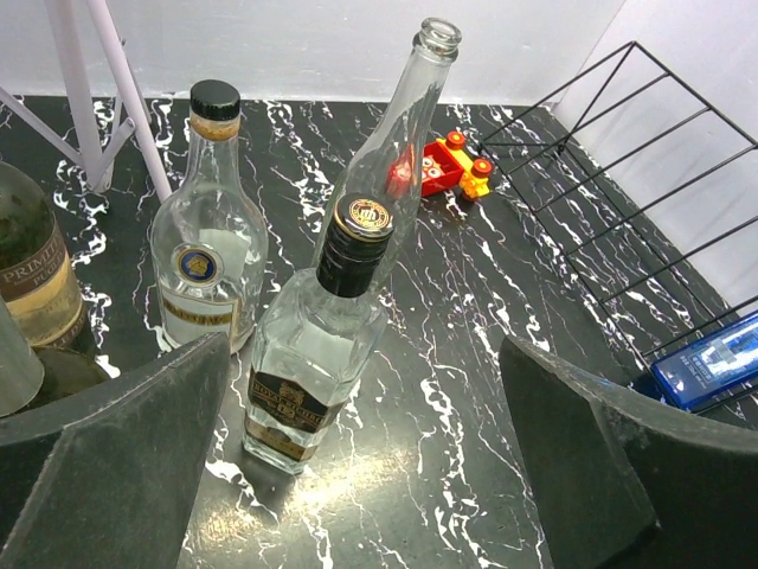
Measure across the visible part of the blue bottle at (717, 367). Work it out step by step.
Physical span ~ 6.6 cm
Edges: (703, 338), (730, 393)
Apparent span = sqrt((730 - 703)**2 + (393 - 338)**2) = 61 px
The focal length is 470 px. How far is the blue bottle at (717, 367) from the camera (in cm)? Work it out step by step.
Depth = focal length * physical span / apparent span = 470 * 6.6 / 61 = 50.9 cm
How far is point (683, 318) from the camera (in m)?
0.68
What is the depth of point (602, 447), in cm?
8.6
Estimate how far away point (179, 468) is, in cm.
11.1
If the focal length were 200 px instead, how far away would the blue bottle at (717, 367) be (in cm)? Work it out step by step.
Depth = focal length * physical span / apparent span = 200 * 6.6 / 61 = 21.6 cm
